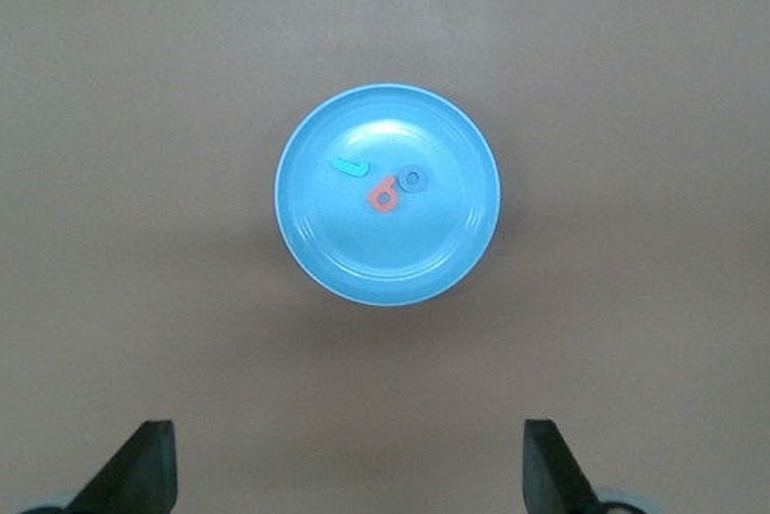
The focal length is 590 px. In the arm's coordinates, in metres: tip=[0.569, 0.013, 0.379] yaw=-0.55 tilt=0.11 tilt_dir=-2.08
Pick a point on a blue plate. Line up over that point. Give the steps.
Blue plate: pixel (386, 176)
Where the gripper would land: (375, 198)
Error right in the picture ≈ 0.010 m
Error up in the picture ≈ 0.020 m
Picture right, in the arm's axes = (cos(yaw), sin(yaw)) = (cos(-0.55), sin(-0.55)) = (0.853, -0.523)
Picture up, in the arm's axes = (-sin(yaw), cos(yaw)) = (0.523, 0.853)
Move = error right × picture right + error up × picture up = 0.010 × (0.853, -0.523) + 0.020 × (0.523, 0.853) = (0.019, 0.012) m
Target = tip + move = (0.569, 0.013) + (0.019, 0.012) = (0.588, 0.025) m
Distance to move = √(0.019² + 0.012²) = 0.022 m
Lined up before the move (within 0.02 m)? 0.022 ≥ 0.02, so no
